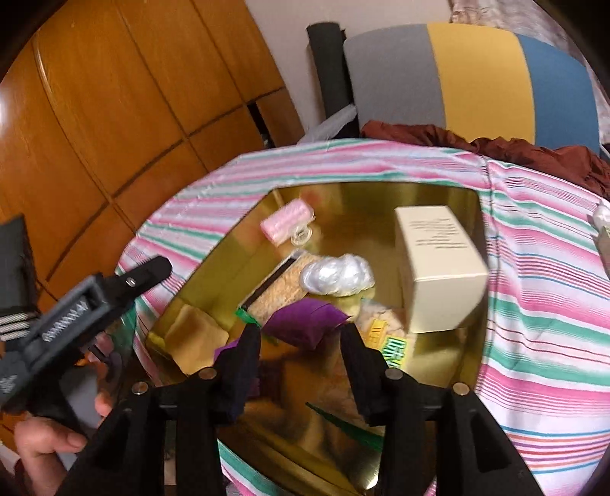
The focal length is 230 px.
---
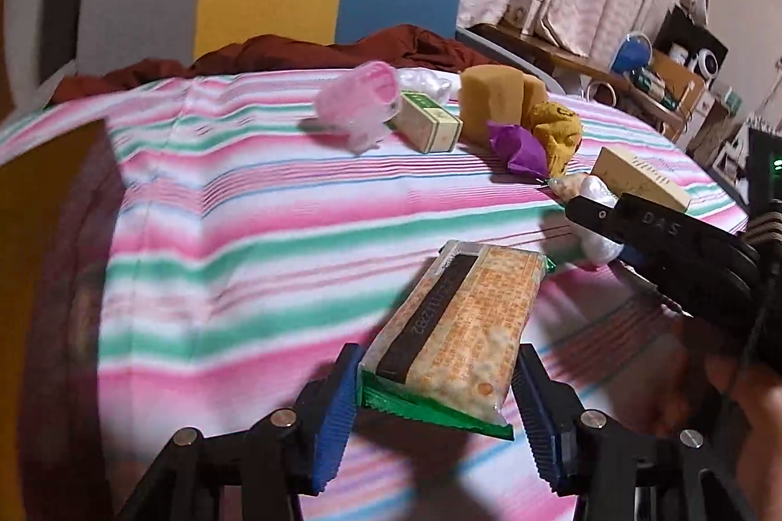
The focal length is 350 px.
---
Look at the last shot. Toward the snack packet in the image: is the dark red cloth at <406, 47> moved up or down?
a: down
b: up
a
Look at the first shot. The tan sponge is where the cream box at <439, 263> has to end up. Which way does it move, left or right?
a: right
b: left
b
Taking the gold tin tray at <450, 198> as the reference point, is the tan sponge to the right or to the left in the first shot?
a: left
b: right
a
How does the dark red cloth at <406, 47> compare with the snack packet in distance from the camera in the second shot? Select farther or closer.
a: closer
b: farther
b
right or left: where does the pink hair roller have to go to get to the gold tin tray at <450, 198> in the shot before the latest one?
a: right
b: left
a
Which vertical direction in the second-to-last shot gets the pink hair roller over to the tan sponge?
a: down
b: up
a
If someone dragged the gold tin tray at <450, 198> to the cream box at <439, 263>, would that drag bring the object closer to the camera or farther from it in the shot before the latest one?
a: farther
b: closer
b
